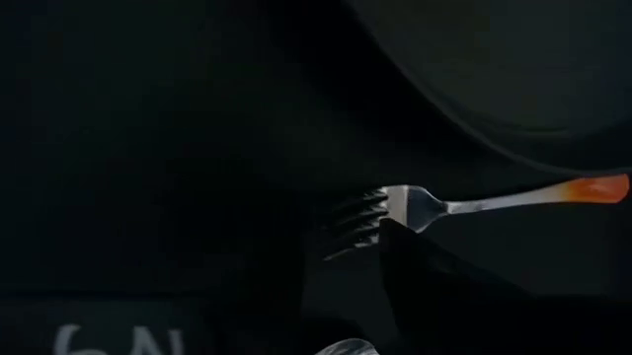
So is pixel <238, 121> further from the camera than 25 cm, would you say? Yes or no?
no

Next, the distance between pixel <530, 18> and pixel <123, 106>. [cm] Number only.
16.9

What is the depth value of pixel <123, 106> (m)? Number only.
0.096

